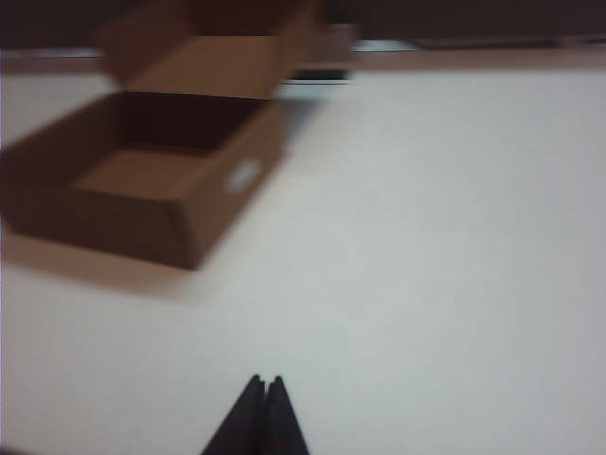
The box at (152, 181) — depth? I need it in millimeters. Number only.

429

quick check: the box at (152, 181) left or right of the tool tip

left

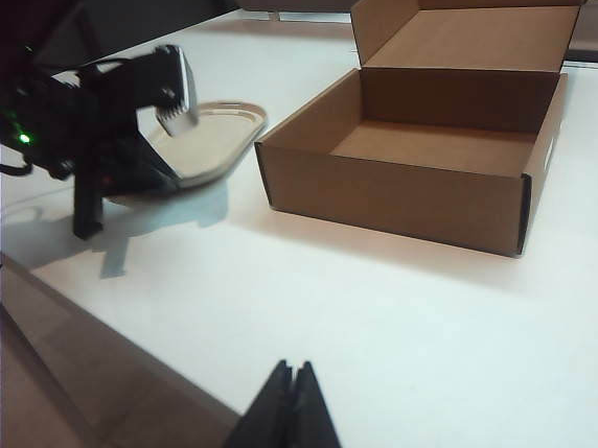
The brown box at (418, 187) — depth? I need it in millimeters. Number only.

318

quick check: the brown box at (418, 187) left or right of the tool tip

right

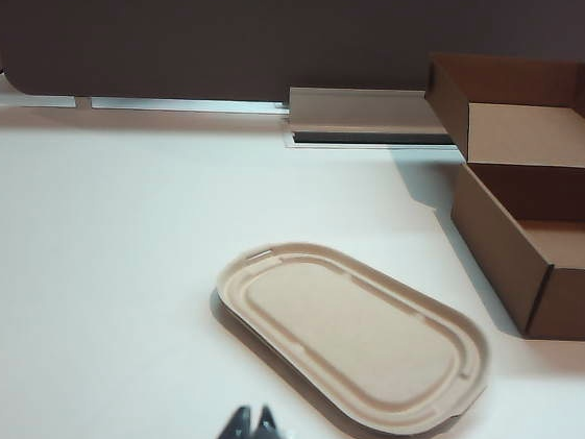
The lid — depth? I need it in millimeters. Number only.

324

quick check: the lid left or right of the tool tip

right

